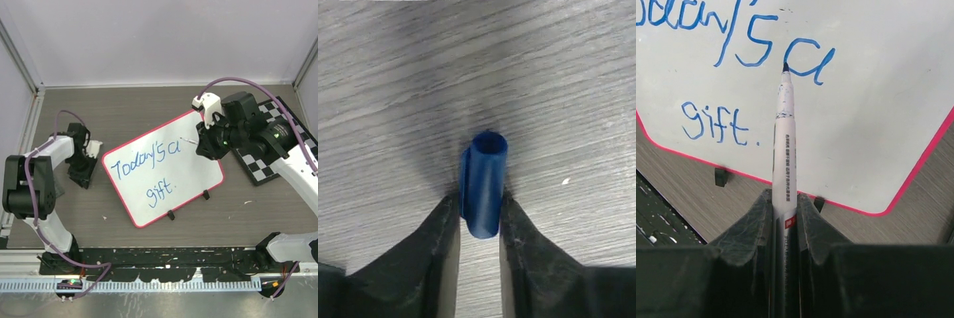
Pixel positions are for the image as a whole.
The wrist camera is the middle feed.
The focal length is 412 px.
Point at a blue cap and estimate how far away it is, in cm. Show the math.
Location: (483, 176)
Endpoints: (458, 182), (503, 187)
Span in the image = √((503 - 458)² + (187 - 182)²) = 45 px
True span ≈ 1.5 cm
Distance from the camera = focal length × true span / span in the image = 412 × 1.5 / 45 = 13.7 cm
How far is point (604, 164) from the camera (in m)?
0.14
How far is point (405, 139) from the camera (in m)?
0.12
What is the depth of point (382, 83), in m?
0.11
